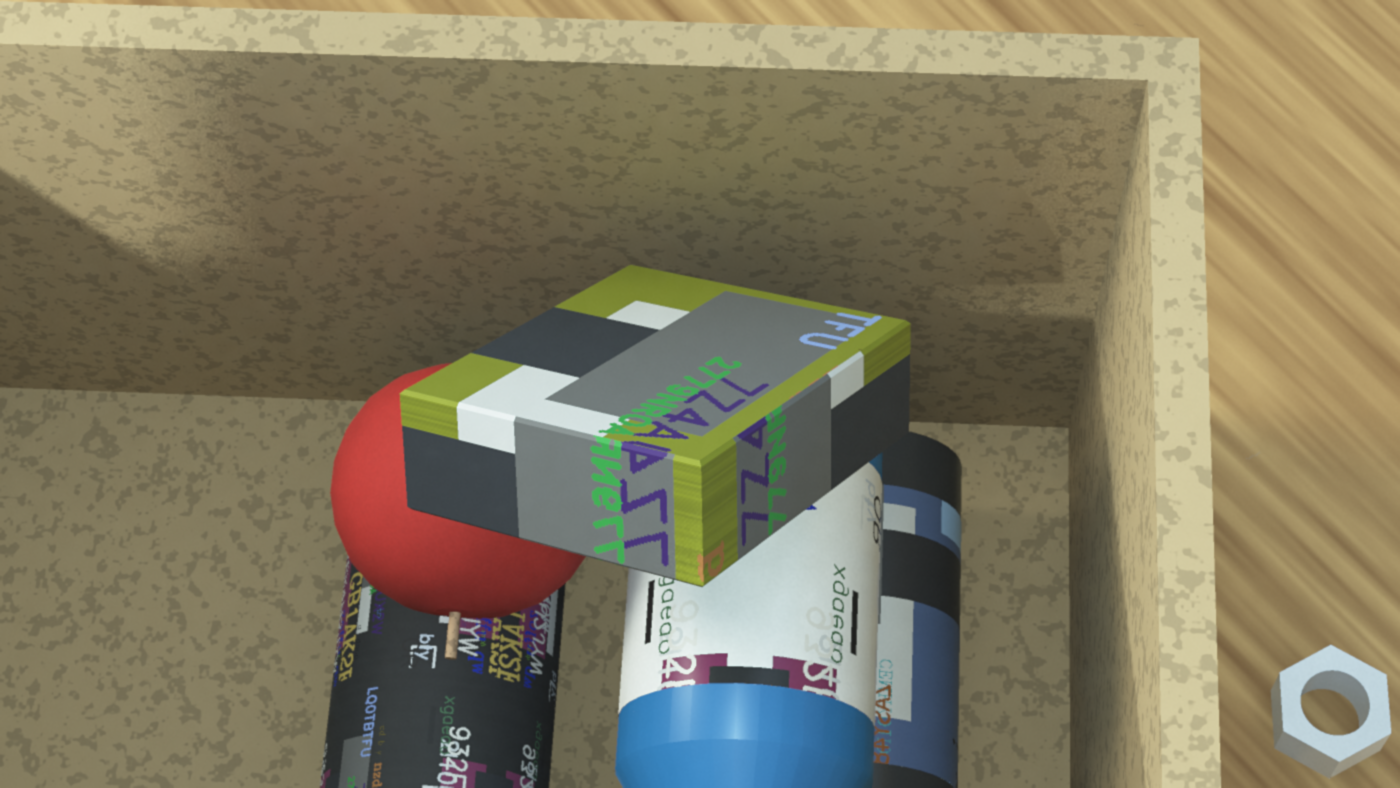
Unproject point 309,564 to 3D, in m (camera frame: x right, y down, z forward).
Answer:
(-0.099, 0.043, 0.686)

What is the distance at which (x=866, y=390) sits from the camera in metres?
0.556

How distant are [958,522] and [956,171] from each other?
0.106 meters

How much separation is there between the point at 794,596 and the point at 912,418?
129 mm

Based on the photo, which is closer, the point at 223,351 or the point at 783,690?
the point at 783,690

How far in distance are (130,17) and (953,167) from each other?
176mm

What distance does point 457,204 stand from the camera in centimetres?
60.8

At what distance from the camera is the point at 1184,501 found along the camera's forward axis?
50.6 centimetres

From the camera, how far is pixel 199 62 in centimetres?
56.0

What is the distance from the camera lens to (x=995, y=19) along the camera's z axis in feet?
2.476

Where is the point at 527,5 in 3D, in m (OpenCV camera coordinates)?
(-0.049, -0.109, 0.761)

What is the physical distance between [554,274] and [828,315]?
0.297ft

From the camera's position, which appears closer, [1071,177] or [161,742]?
[1071,177]

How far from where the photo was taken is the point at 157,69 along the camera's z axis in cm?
56.3

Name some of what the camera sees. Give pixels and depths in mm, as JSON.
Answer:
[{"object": "nut", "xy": [1340, 680], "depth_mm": 660}]

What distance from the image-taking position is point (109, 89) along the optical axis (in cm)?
57.1

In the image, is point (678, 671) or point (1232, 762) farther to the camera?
point (1232, 762)

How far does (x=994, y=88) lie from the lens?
21.74 inches
